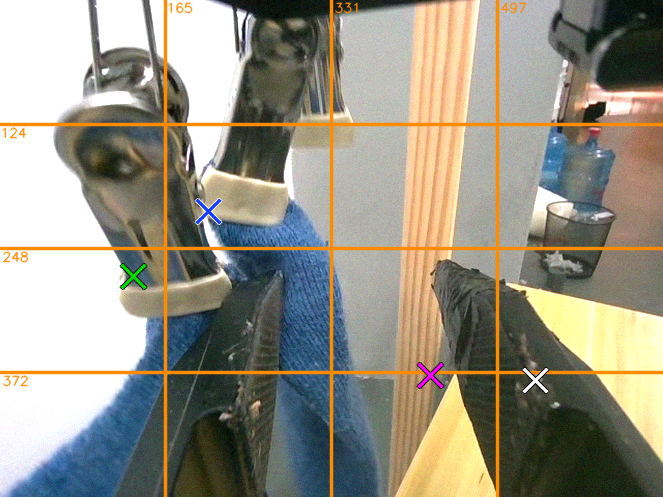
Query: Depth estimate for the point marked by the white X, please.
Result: roughly 6.1 centimeters
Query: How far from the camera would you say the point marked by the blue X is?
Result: roughly 9.5 centimeters
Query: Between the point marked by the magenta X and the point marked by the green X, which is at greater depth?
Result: the point marked by the magenta X
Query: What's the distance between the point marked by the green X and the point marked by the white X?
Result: roughly 7.5 centimeters
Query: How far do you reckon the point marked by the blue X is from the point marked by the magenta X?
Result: roughly 38.2 centimeters
